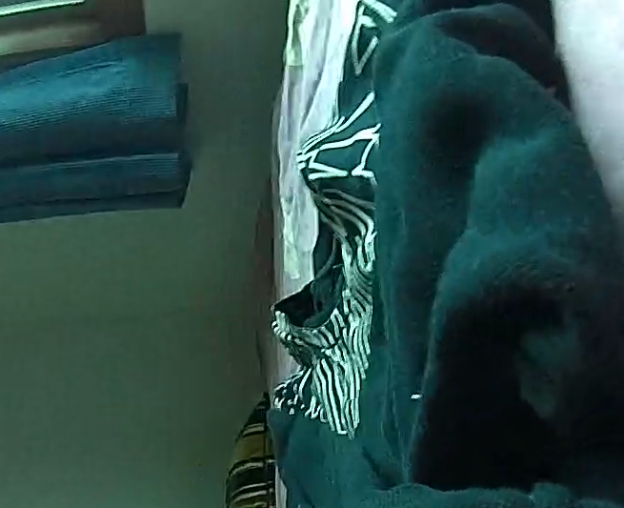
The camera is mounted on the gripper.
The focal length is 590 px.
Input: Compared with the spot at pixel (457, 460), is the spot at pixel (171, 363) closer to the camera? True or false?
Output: False
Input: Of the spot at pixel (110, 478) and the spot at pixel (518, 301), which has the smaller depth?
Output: Pretty sure it's the spot at pixel (518, 301).
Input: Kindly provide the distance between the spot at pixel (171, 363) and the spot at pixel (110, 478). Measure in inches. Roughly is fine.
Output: That's roughly 13 inches.
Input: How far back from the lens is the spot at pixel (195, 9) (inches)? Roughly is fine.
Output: 29 inches, roughly.
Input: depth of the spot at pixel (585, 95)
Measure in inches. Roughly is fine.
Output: 5 inches from the camera.
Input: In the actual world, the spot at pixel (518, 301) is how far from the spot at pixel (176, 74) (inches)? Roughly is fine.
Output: Roughly 30 inches.
